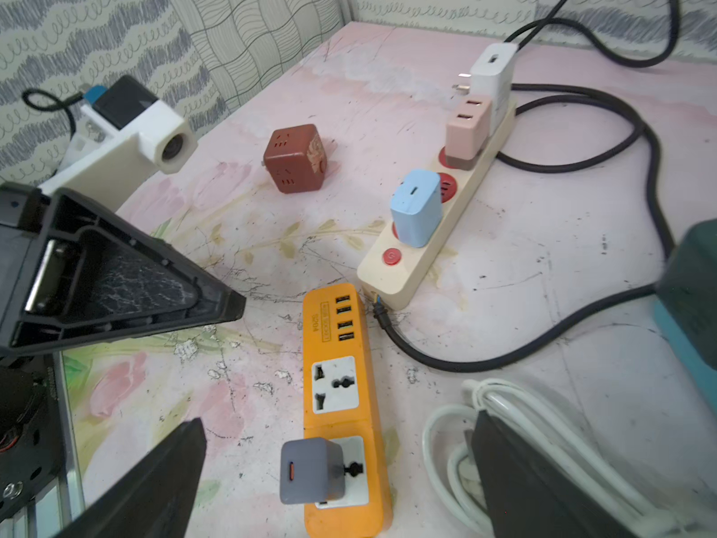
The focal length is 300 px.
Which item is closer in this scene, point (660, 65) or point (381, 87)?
point (660, 65)

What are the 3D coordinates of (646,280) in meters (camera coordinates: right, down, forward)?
(0.213, 0.008, 0.242)

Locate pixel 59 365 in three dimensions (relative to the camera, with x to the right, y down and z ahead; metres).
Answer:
(-0.348, 0.105, 0.324)

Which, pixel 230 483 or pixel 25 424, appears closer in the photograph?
pixel 230 483

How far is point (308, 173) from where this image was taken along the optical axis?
35.4cm

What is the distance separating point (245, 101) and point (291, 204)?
0.367m

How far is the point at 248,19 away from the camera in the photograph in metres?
0.535

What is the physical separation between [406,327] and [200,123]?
21.88 inches

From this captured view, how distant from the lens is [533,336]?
238 mm

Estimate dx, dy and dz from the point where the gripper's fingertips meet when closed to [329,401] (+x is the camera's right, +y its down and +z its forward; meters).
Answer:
(-0.014, 0.038, 0.118)

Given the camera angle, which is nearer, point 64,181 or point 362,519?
point 64,181

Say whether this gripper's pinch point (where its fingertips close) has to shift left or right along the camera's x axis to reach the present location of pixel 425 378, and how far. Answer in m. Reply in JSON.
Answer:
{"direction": "right", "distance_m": 0.058}

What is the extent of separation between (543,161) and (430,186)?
166mm

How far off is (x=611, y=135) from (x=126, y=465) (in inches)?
21.38

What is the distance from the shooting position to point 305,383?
0.737 feet

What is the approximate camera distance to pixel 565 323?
23.0 cm

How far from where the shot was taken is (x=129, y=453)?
25.5 centimetres

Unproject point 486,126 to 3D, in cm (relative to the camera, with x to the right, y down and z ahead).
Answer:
(11.1, -11.7, 27.2)

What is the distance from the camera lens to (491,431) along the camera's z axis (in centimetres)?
9.0

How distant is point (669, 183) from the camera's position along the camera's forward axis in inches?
11.02

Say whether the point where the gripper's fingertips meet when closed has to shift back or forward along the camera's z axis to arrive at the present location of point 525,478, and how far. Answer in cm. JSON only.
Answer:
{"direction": "back", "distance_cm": 2.0}

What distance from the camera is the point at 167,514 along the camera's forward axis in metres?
0.076

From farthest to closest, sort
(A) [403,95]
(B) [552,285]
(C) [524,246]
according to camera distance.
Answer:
(A) [403,95]
(C) [524,246]
(B) [552,285]

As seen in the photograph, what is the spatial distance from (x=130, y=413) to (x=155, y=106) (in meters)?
0.263

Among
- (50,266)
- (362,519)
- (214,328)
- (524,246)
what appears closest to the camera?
(50,266)

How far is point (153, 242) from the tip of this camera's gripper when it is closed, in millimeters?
113
